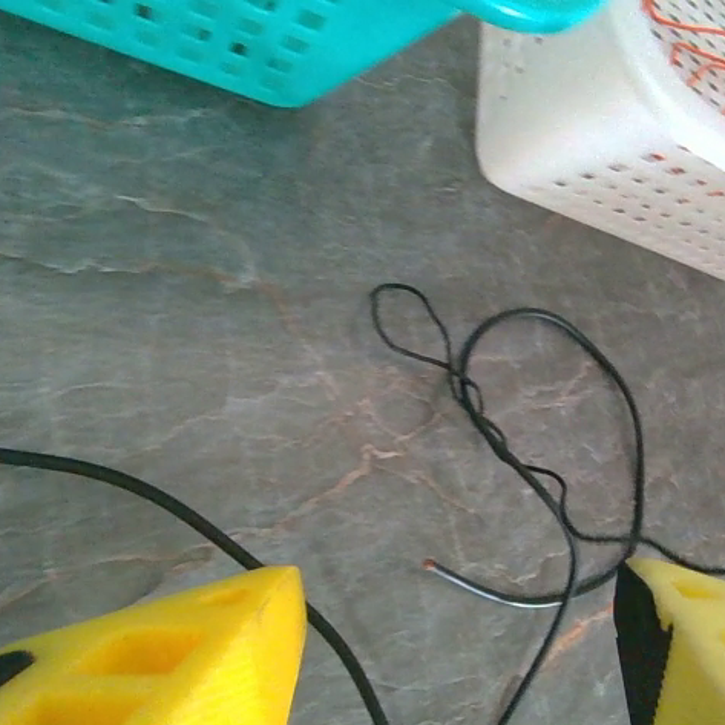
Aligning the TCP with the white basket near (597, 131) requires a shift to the right.
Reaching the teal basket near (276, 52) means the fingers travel 4.7cm left, 7.8cm up and 10.1cm forward.
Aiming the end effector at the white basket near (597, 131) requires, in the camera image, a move up.
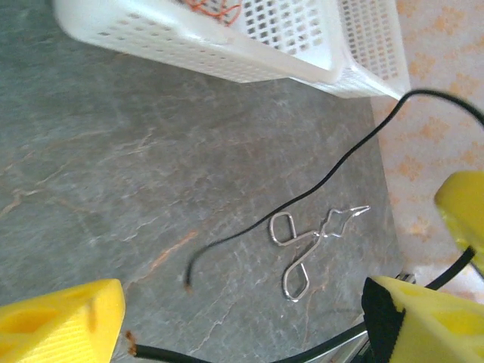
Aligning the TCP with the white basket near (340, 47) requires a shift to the right.
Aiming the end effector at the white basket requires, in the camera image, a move up.
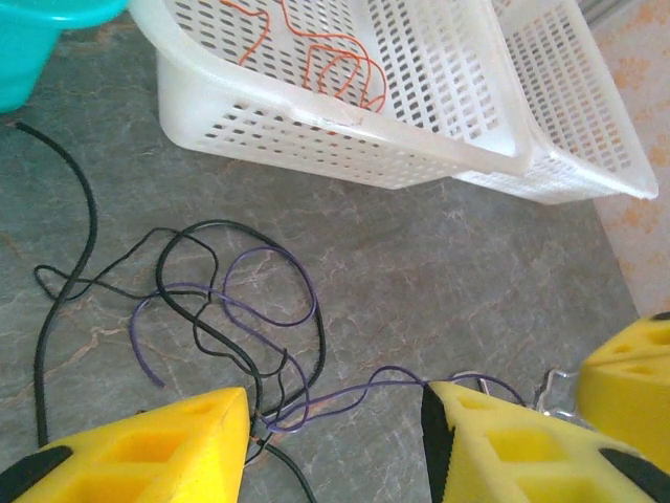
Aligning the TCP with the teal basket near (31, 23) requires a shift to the left.
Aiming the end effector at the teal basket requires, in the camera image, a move up.
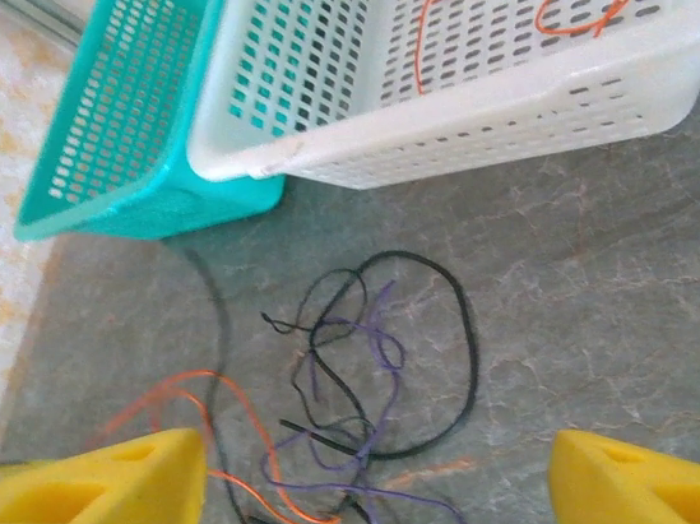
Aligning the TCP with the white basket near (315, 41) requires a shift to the left.
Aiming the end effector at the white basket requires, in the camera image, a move up.
